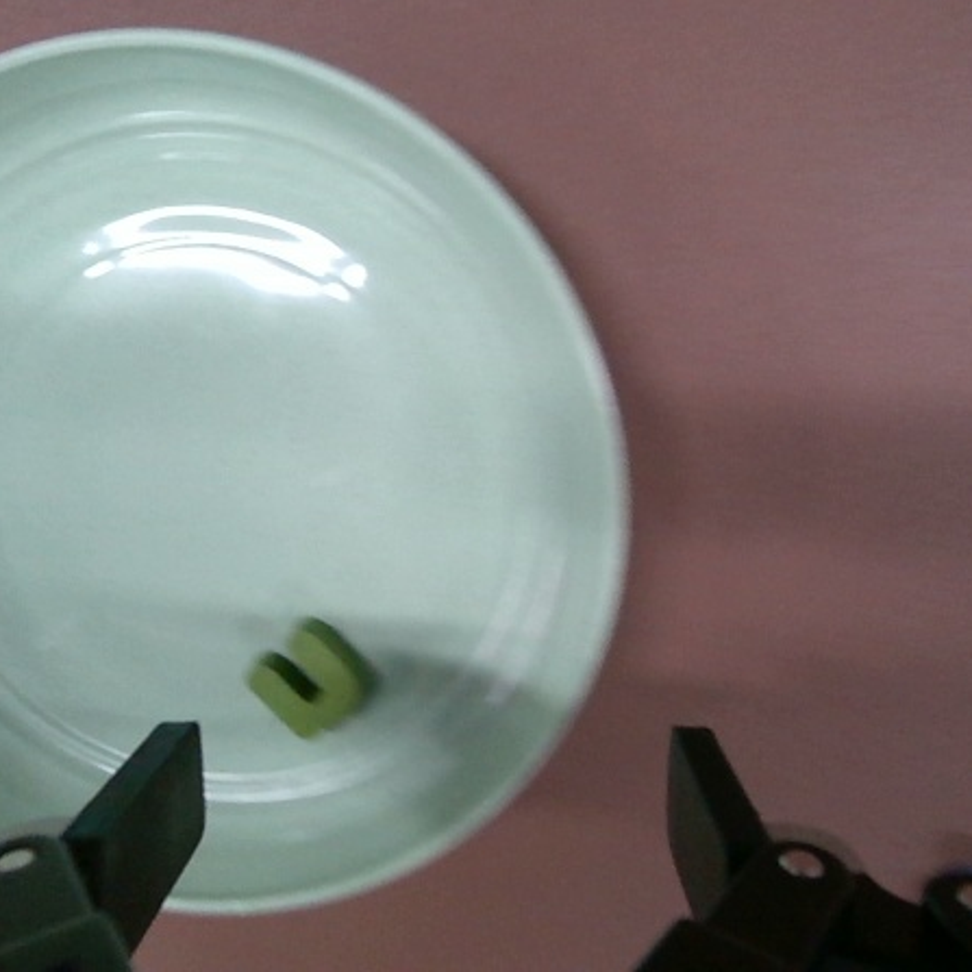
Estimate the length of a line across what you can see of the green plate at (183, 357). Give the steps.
True span ≈ 19.8 cm
Edges: (205, 35), (205, 910)
Apparent span = 910 - 35 = 875 px
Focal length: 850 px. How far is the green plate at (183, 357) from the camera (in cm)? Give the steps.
Depth = focal length × true span / apparent span = 850 × 19.8 / 875 = 19.2 cm
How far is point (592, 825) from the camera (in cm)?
22.1
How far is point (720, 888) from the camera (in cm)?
11.6
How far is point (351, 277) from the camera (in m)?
0.194
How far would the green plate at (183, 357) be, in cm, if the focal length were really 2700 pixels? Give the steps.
Depth = focal length × true span / apparent span = 2700 × 19.8 / 875 = 61.1 cm
